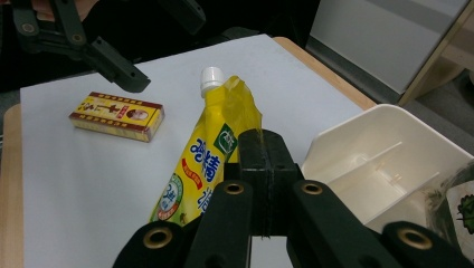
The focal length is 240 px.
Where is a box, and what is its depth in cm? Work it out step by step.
Pixel: (122, 116)
Endpoints: (77, 107), (159, 124)
Span in the image = √((159 - 77)² + (124 - 107)²) = 84 px
True span ≈ 12.4 cm
Depth = focal length × true span / span in the image = 240 × 12.4 / 84 = 35.4 cm
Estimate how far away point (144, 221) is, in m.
0.274
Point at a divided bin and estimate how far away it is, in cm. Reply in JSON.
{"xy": [380, 158], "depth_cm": 28.1}
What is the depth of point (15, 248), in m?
0.251
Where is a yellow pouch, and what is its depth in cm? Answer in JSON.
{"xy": [230, 115], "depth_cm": 17.3}
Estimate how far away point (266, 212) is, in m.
0.083
